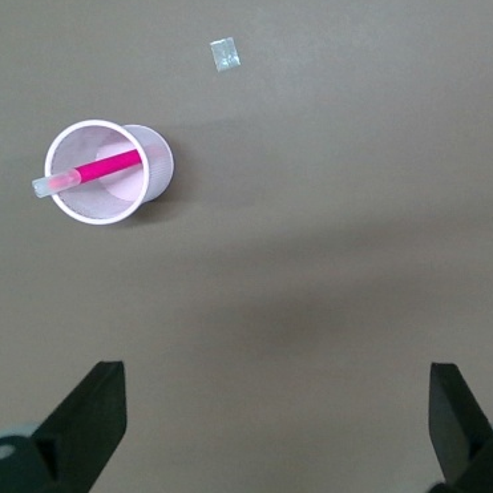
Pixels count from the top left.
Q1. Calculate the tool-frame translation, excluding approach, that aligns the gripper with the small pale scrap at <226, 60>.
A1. Left by 77 mm, then up by 151 mm

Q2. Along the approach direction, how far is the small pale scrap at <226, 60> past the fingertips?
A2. 371 mm

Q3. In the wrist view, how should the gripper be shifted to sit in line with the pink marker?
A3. Left by 206 mm, then up by 35 mm

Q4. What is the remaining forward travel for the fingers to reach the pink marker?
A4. 272 mm

